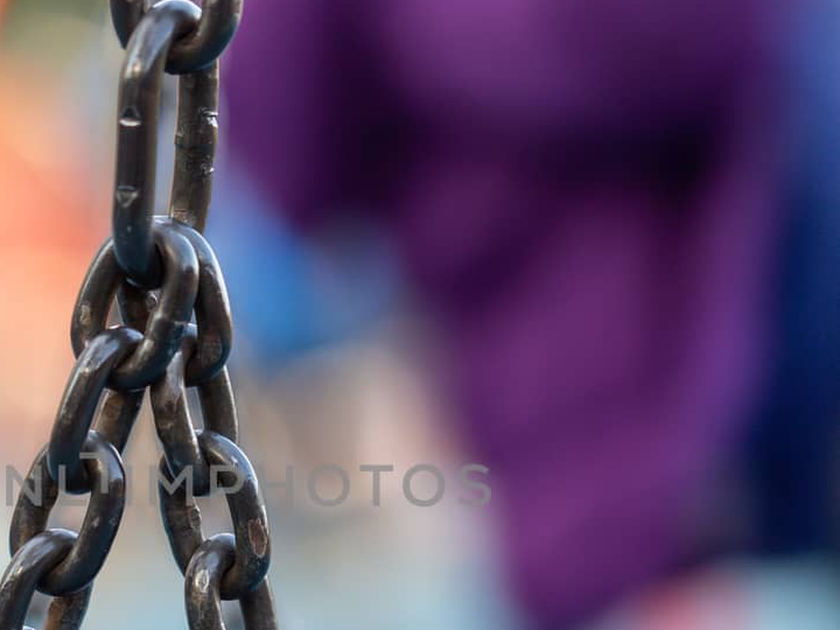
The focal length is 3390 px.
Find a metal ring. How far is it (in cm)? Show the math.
Location: (142, 131)
Endpoints: (127, 277), (161, 0)
Size in pixels = √((161 − 127)² + (277 − 0)²) = 279 px
Actual size ≈ 5.0 cm
Depth = focal length × actual size / size in pixels = 3390 × 5.0 / 279 = 60.8 cm
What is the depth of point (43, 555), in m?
0.618
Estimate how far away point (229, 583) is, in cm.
62.3
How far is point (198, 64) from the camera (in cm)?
61.6
